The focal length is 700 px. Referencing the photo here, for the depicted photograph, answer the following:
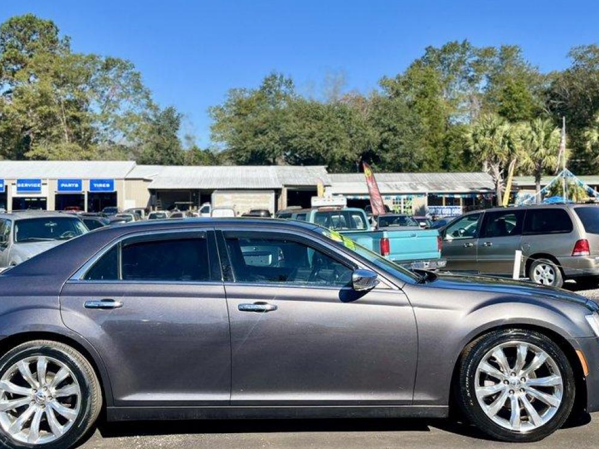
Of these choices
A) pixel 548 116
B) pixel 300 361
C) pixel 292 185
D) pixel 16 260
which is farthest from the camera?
pixel 548 116

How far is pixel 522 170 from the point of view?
2079 inches

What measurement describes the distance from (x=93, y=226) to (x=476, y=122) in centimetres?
4219

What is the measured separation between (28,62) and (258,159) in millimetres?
25698

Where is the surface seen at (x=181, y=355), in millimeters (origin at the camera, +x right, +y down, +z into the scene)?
(-824, 910, 4920)

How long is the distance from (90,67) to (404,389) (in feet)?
234

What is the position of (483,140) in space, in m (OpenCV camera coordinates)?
(12.83, -5.90, 49.76)

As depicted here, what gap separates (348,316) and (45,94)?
6789 centimetres

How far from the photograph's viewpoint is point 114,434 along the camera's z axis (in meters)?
5.41

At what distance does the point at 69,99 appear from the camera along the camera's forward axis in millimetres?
69010

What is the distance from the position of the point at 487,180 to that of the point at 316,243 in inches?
2087

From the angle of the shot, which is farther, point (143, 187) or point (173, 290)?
point (143, 187)

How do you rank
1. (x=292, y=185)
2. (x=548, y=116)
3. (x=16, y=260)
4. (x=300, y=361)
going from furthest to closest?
(x=548, y=116) → (x=292, y=185) → (x=16, y=260) → (x=300, y=361)

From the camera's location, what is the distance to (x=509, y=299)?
517 centimetres

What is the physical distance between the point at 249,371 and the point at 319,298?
2.32 ft

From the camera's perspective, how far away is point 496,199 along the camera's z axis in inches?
2101

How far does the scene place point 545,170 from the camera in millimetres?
61276

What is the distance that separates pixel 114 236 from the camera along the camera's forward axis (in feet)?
17.2

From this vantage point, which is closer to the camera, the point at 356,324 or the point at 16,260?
the point at 356,324

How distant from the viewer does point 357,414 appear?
5.04 metres

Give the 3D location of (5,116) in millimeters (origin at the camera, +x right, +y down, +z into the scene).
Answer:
(-28998, -10599, 67535)

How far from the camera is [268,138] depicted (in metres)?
68.1

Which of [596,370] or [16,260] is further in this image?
[16,260]
